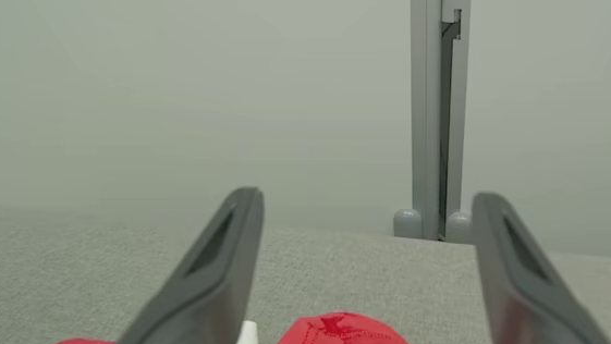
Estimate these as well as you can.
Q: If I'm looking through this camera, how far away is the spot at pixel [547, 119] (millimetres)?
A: about 587 millimetres
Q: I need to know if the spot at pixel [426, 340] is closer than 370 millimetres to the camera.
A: yes
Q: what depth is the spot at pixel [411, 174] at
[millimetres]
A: about 678 millimetres
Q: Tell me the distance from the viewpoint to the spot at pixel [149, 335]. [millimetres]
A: about 76 millimetres
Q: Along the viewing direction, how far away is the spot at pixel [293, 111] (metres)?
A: about 0.699 metres
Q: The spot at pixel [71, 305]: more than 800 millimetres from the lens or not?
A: no
